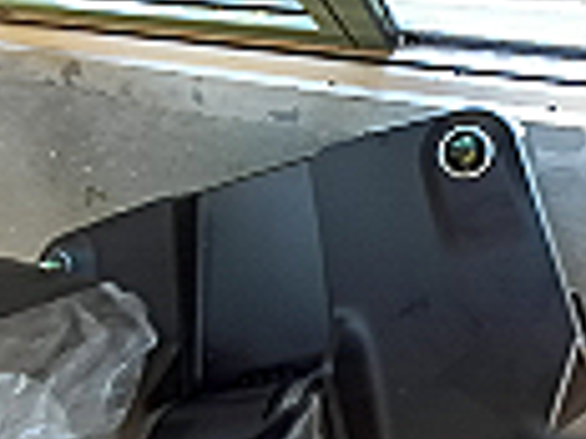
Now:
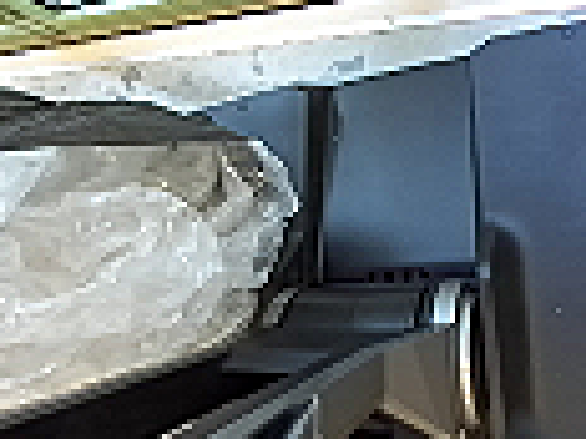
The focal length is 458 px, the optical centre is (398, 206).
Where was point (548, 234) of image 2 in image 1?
[387, 322]
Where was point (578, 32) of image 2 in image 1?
[391, 138]
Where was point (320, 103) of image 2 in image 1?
[184, 208]
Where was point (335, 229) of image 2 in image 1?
[212, 332]
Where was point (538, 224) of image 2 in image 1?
[378, 314]
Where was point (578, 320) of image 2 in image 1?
[418, 396]
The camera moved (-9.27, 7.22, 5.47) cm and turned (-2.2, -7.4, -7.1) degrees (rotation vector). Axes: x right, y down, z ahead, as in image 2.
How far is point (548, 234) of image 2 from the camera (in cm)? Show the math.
Match in image 1: (387, 322)
Lens distortion: small
Without the rotation = (387, 322) rotated by (2.2, 7.4, 7.1) degrees = (433, 305)
Parallax in x = 433 - 548 = -115 px
Pixels from centre = 433 - 398 = 35 px
Depth = (focal length × move right - pixels from centre × move ahead) / parallax = (458 × (-9.27) - 35 × 5.47) / (-115) = (-4245.66 - 191.45) / (-115) = -4437.11 / (-115) = 38.6 cm
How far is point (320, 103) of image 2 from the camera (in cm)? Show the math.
Match in image 1: (184, 208)
Lens distortion: small
Without the rotation = (184, 208) rotated by (2.2, 7.4, 7.1) degrees = (254, 169)
Parallax in x = 254 - 320 = -66 px
Pixels from centre = 254 - 398 = -144 px
Depth = (focal length × move right - pixels from centre × move ahead) / parallax = (458 × (-9.27) - (-144) × 5.47) / (-66) = (-4245.66 - (-787.68)) / (-66) = -3457.98 / (-66) = 52.4 cm
